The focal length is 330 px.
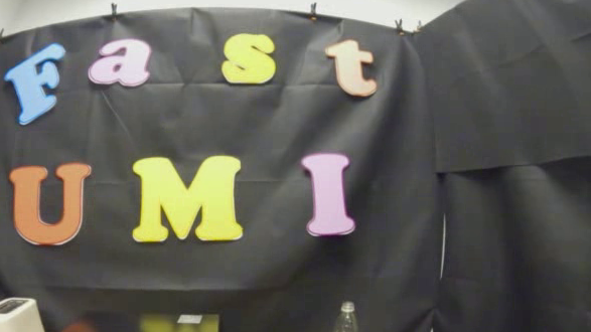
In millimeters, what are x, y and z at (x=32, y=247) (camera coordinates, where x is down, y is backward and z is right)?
(263, -762, -858)

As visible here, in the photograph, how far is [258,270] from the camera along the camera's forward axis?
3.120ft

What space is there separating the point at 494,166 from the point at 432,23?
789mm

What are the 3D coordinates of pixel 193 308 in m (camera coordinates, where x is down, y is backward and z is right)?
(0.502, -0.878, -0.313)

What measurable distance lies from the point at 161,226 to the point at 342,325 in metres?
0.647

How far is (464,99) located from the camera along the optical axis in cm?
106.2

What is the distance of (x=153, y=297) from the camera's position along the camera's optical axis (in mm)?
856

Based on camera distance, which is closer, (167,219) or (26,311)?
(26,311)

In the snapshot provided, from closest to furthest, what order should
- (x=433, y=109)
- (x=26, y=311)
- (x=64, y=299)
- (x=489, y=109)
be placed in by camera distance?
1. (x=26, y=311)
2. (x=64, y=299)
3. (x=489, y=109)
4. (x=433, y=109)

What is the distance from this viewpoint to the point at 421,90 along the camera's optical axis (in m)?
1.256

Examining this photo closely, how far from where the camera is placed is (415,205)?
44.02 inches

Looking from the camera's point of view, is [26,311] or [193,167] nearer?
[26,311]

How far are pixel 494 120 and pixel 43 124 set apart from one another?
5.020ft

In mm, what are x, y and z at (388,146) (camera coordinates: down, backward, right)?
(-93, -1170, 346)

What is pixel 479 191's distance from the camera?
0.963 m

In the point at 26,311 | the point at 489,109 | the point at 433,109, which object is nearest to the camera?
the point at 26,311

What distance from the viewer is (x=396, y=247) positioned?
1.065 metres

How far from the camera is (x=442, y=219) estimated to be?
110.8cm

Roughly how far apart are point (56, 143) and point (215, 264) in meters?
0.732

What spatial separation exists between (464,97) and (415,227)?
0.588 metres

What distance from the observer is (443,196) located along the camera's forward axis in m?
1.136

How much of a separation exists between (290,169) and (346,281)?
46.6 centimetres
